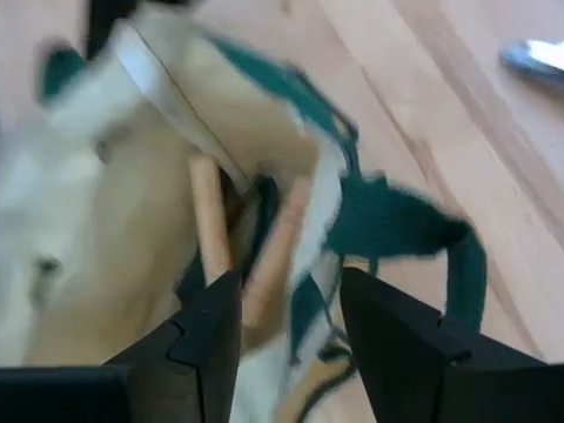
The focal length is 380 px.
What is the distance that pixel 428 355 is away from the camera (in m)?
0.064

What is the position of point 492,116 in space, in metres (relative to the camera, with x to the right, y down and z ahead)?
(0.142, -0.064, 0.268)

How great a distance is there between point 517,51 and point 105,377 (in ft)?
1.077

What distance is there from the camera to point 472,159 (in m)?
0.262

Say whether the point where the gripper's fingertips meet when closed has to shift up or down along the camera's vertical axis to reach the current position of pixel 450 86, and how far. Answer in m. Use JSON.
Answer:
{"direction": "up", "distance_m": 0.109}

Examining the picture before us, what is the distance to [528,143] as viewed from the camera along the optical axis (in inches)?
10.22

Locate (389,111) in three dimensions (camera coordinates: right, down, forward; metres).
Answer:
(0.077, -0.072, 0.280)

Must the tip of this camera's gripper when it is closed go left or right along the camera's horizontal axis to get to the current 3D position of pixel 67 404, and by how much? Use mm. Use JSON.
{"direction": "left", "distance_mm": 22}

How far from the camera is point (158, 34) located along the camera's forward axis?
0.165 m

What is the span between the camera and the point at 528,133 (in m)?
0.262

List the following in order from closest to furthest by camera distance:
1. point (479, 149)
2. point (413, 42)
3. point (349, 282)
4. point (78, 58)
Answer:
1. point (349, 282)
2. point (78, 58)
3. point (479, 149)
4. point (413, 42)

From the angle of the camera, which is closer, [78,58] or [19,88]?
[78,58]

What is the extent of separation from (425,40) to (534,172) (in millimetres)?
122

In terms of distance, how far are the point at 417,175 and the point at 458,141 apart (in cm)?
3.6

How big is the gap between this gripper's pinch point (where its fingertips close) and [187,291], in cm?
15.2

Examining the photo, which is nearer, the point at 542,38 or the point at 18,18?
the point at 542,38

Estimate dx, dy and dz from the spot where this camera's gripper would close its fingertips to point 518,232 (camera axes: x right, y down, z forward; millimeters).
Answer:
(144, -7, 135)

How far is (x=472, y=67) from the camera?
281 mm

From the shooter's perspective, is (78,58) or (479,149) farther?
(479,149)

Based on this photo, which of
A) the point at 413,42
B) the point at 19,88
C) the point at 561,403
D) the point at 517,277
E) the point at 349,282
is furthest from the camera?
the point at 19,88

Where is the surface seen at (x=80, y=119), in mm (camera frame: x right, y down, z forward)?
(-101, -46, 182)

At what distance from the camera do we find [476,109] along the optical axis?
27.1cm

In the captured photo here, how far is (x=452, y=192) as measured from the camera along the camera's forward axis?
0.258 meters

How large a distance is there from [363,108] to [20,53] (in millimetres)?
332

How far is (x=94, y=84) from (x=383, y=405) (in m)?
0.177

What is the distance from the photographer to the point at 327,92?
0.958ft

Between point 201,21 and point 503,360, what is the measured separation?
0.346 metres
